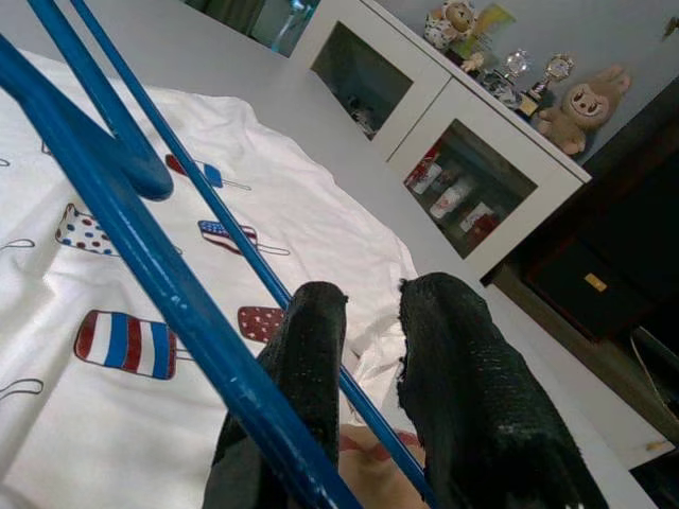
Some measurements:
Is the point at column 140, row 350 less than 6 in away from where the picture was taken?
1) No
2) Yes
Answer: 1
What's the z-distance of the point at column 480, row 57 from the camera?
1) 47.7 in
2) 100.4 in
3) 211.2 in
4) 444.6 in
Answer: 1
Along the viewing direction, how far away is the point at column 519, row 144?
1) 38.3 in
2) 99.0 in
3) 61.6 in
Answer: 1
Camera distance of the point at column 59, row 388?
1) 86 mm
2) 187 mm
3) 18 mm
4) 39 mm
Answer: 2
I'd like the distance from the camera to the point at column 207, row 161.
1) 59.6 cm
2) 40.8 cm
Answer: 2
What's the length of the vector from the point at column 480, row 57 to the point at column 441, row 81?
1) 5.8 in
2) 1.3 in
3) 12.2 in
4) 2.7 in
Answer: 3
